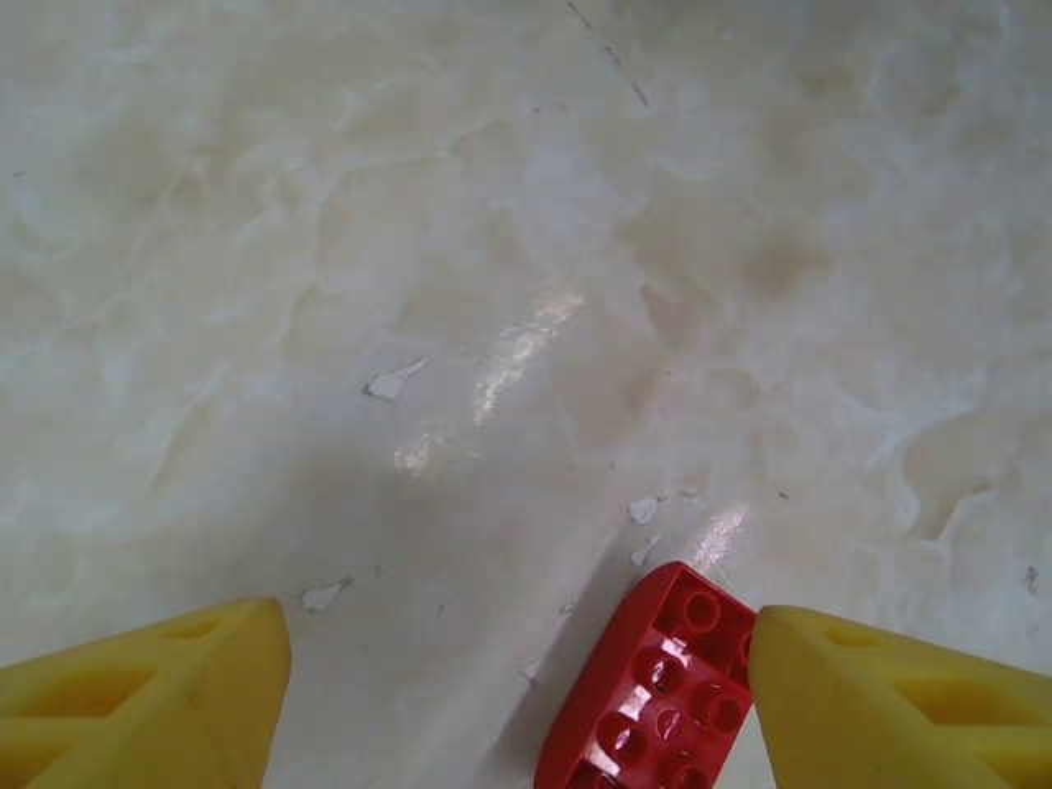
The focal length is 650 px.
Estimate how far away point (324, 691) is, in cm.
14.3
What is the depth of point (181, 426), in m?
0.15
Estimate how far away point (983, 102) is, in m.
0.22
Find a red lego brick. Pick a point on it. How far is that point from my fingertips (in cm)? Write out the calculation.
Where the fingertips would meet: at (520, 636), depth ≈ 9.4 cm
Red lego brick: at (655, 707), depth ≈ 14.1 cm
Forward = object depth - fingertip depth = 14.1 - 9.4 = 4.7 cm
Right of the fingertips ≈ 3.0 cm
Down from the fingertips ≈ 3.3 cm
Straight-line distance = √(forward² + right² + down²) = √(4.7² + 3.0² + 3.3²) = 6.5 cm
